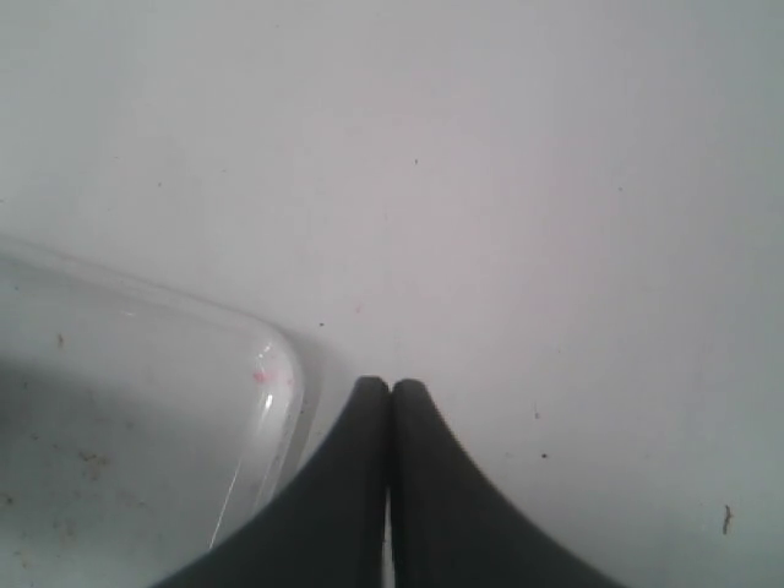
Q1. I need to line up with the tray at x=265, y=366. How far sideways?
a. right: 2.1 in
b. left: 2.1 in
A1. b.

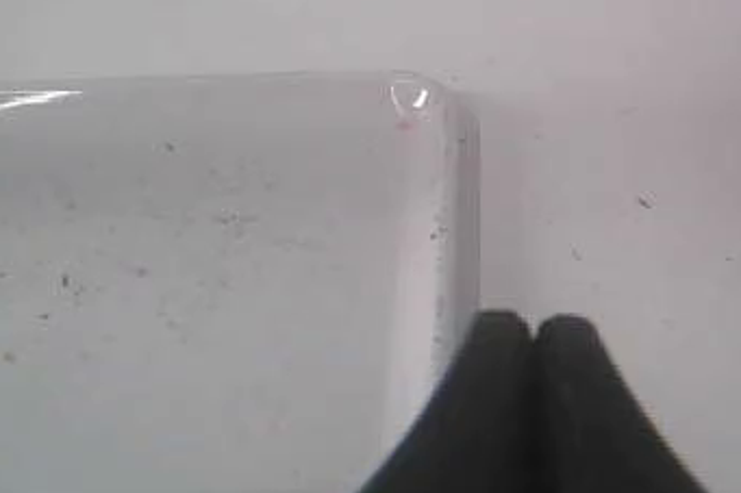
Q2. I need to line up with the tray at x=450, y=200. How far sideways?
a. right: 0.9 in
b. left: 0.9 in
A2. b.

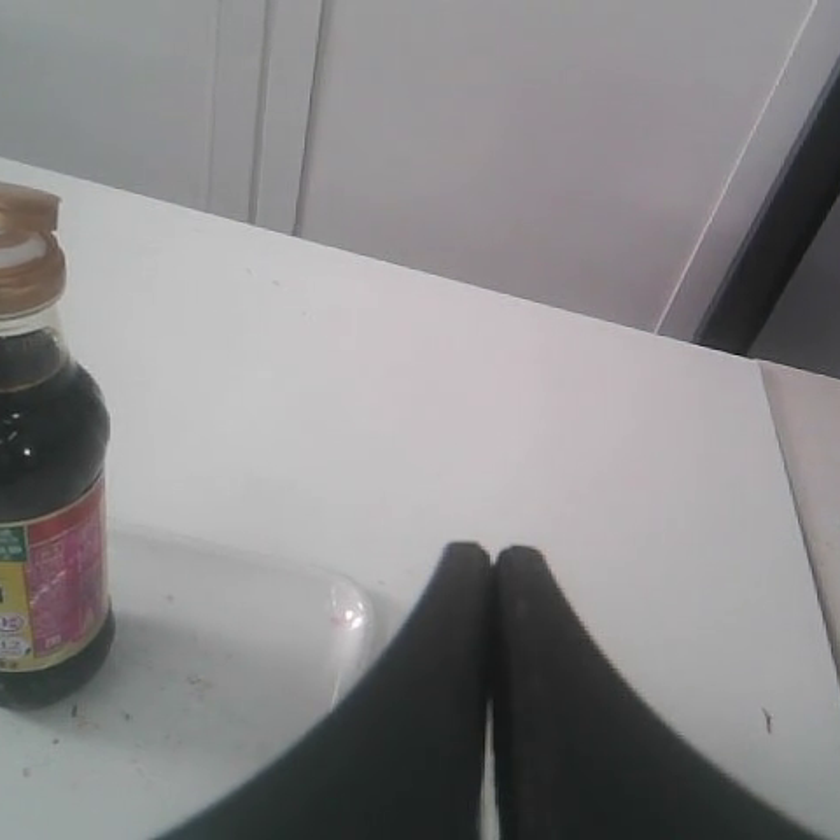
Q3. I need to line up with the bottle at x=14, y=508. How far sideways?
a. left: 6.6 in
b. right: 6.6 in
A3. a.

